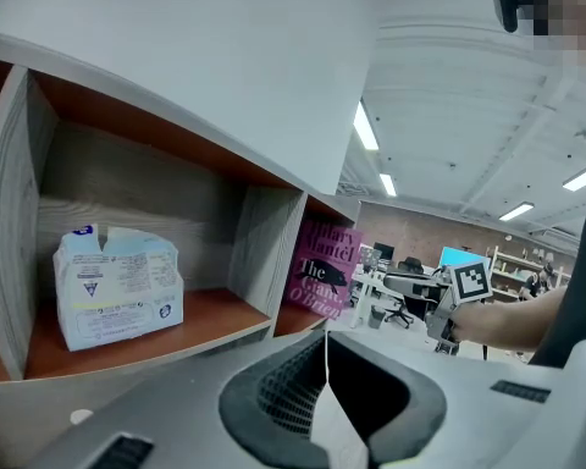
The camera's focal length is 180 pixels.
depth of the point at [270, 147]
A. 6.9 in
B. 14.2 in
B. 14.2 in
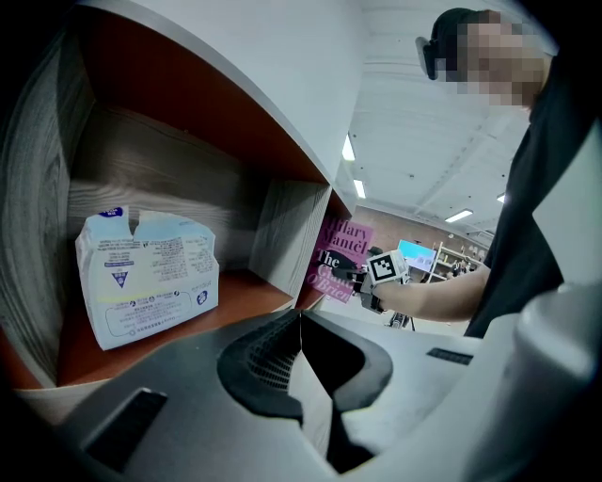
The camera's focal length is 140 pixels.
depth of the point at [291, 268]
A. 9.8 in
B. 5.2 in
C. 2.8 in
A. 9.8 in
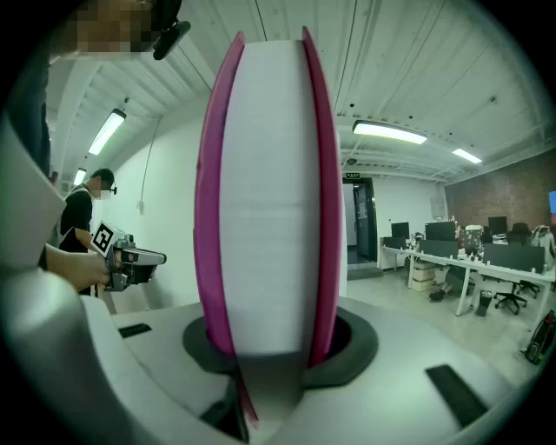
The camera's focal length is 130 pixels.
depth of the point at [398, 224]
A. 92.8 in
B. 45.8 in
A. 92.8 in
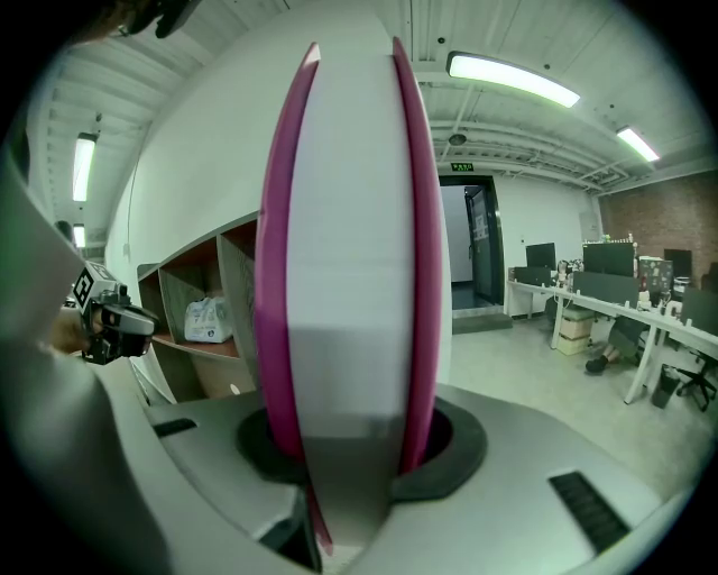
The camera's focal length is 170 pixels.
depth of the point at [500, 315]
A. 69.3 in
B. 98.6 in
B. 98.6 in
